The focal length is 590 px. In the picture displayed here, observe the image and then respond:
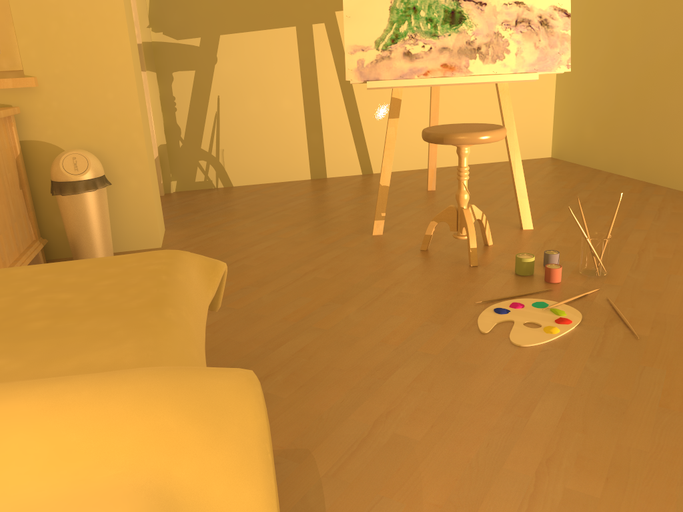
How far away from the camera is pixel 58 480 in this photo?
0.64 metres

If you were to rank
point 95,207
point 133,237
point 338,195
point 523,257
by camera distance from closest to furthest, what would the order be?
1. point 523,257
2. point 95,207
3. point 133,237
4. point 338,195

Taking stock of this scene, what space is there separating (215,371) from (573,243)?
2.27 metres

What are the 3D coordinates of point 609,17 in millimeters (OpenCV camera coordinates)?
(1793, -1601, 3961)

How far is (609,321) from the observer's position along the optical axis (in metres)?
1.91

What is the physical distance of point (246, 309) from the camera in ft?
7.08

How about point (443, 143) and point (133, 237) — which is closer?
point (443, 143)

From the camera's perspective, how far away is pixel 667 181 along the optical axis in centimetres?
362

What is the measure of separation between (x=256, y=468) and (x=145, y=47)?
3.79 metres

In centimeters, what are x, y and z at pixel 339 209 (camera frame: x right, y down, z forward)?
(-1, -28, 352)

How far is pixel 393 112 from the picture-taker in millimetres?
2880

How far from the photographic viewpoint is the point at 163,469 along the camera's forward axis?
26.2 inches

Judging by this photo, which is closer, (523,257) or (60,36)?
(523,257)

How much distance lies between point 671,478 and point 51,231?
267 centimetres

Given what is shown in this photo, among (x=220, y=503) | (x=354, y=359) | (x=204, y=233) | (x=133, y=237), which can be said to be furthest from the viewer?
(x=204, y=233)

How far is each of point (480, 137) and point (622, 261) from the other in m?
0.79

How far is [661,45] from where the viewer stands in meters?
3.55

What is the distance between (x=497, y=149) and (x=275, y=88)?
5.96 ft

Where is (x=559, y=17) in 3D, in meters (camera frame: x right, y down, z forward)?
(1.01, -1.11, 2.74)

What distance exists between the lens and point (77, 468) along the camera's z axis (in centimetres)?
65

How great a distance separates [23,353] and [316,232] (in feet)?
7.12

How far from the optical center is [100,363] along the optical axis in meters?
0.90

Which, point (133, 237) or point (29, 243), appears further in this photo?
point (133, 237)
